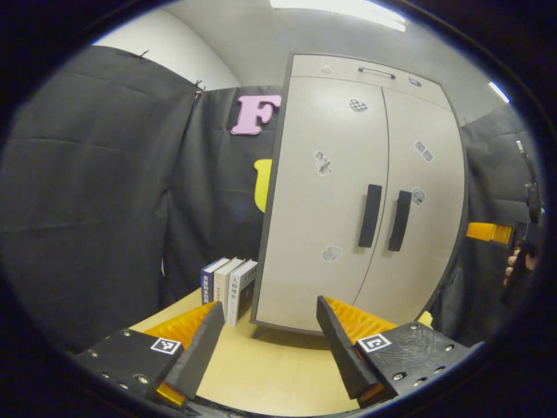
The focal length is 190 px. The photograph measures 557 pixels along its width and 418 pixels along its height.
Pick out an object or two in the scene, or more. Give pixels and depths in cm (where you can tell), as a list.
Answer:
- shoe cabinet (355, 198): 39.4 cm
- wooden table (269, 371)

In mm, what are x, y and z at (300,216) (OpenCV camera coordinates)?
(50, 20, 423)

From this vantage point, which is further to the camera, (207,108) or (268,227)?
(207,108)

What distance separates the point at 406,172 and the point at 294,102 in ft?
1.132

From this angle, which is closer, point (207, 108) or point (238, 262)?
point (238, 262)

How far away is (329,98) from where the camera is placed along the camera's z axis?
39.3 cm

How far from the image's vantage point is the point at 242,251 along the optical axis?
940mm

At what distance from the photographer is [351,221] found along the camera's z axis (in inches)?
15.69

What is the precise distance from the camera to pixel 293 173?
1.384 ft

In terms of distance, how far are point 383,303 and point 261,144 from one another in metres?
0.956

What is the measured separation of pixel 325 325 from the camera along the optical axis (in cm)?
10.9

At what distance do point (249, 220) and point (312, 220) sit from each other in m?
0.566

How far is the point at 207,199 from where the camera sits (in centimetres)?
95.4

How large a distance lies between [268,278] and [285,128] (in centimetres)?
43.5

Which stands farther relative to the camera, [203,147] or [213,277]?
[203,147]

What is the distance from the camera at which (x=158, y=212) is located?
2.867 ft

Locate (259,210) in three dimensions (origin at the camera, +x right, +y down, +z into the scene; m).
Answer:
(-0.097, 0.008, 0.927)

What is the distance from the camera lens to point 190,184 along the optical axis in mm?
937
